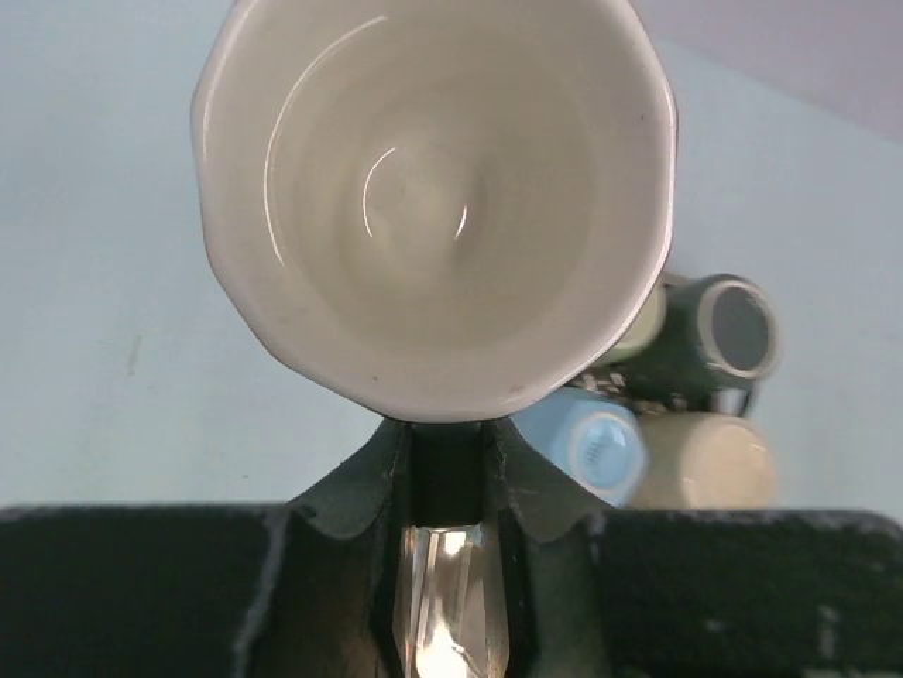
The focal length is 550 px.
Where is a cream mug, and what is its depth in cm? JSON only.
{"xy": [438, 180], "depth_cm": 12.2}
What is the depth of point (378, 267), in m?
0.119
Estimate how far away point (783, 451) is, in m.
0.502
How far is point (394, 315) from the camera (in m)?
0.115
